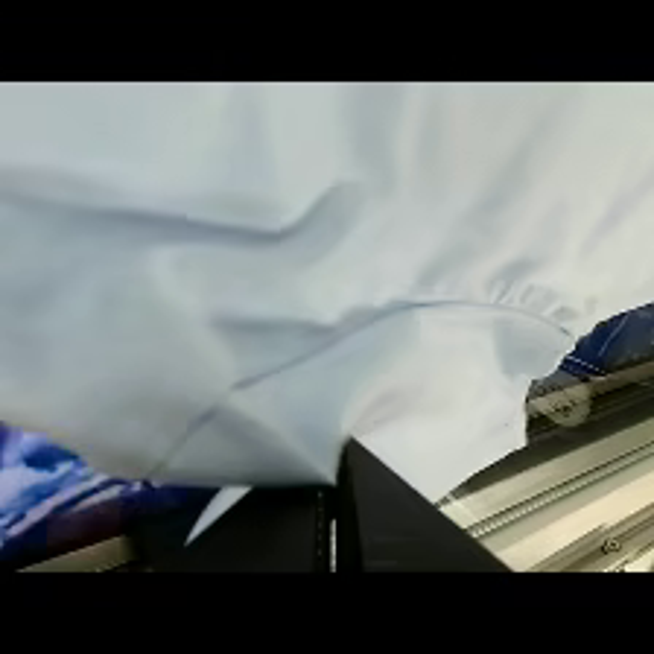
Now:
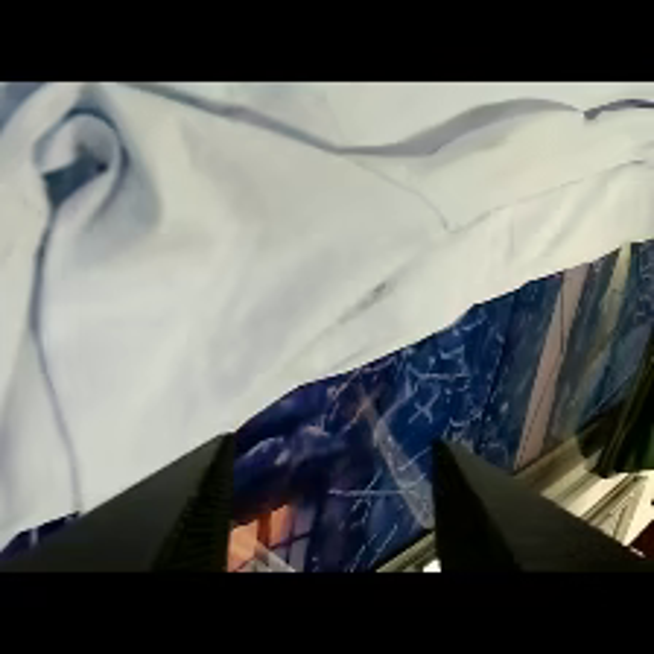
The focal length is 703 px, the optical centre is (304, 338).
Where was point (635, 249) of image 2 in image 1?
out of view
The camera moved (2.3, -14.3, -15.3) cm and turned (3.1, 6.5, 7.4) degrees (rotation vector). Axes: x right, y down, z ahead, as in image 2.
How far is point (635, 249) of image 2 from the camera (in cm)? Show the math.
In image 1: out of view, so can't triangulate
Depth ≈ 66.7 cm
